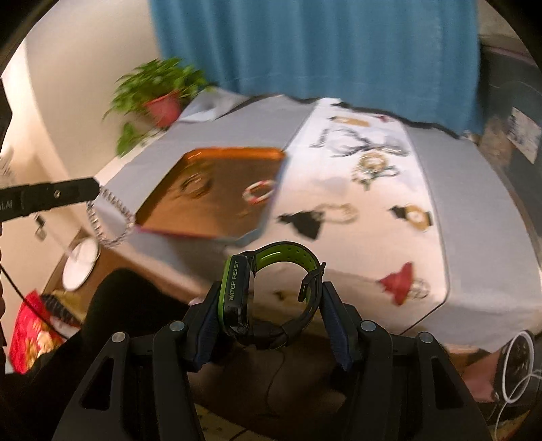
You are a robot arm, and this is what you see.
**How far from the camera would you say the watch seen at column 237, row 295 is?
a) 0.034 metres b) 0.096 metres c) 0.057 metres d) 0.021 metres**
b)

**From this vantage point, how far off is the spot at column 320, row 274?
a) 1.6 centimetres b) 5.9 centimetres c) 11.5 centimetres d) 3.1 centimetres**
c)

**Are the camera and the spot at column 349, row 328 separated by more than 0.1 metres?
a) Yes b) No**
b)

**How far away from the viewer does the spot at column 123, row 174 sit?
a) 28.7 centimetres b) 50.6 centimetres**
b)

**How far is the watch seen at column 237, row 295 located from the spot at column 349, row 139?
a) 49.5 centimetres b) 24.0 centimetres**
a)

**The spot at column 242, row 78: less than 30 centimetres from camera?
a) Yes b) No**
b)

